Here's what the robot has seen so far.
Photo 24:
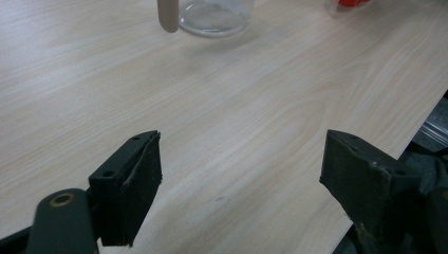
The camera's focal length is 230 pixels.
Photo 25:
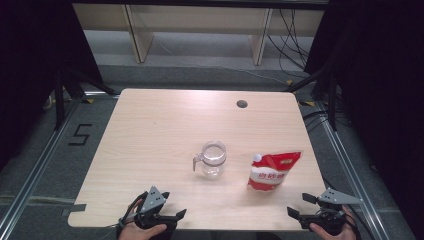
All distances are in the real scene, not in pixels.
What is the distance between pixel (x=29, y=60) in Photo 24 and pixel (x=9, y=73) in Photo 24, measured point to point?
17 mm or so.
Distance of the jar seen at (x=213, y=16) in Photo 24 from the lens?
237 mm.
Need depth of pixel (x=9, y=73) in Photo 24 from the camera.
Somewhere near 165 mm.
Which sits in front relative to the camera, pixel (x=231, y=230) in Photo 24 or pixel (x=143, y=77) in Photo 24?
Going with pixel (x=231, y=230) in Photo 24.
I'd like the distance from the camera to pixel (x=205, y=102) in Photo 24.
166 mm from the camera.
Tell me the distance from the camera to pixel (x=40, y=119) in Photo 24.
Approximately 145 mm.
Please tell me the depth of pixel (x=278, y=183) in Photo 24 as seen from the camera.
It's about 135 mm away.
